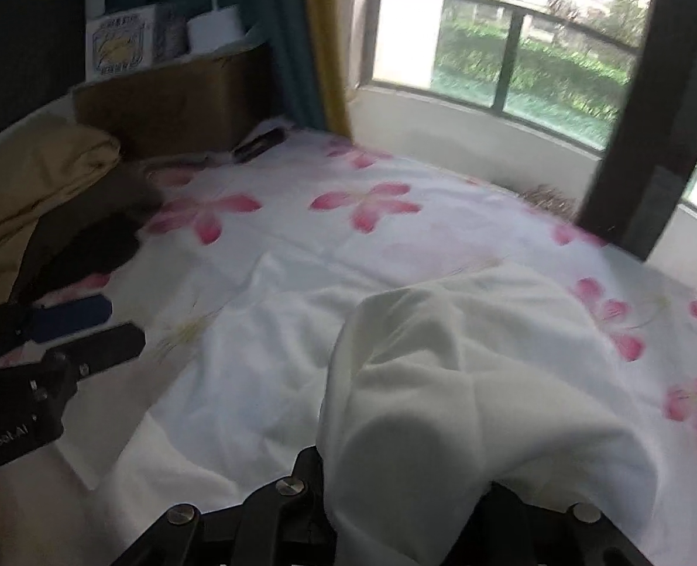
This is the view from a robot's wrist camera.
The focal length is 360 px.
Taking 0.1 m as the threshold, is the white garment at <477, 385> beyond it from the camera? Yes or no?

no

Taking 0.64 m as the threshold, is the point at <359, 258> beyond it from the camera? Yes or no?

no

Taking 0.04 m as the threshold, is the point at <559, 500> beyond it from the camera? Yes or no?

yes

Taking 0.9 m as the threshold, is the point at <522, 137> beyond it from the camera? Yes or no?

yes

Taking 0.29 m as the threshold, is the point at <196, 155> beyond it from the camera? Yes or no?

yes

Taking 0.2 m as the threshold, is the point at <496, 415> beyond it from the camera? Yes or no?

no

